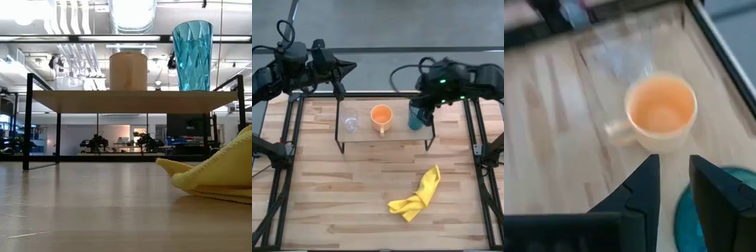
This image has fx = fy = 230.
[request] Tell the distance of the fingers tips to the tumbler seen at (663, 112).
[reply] The fingertips are 270mm from the tumbler seen at (663, 112).
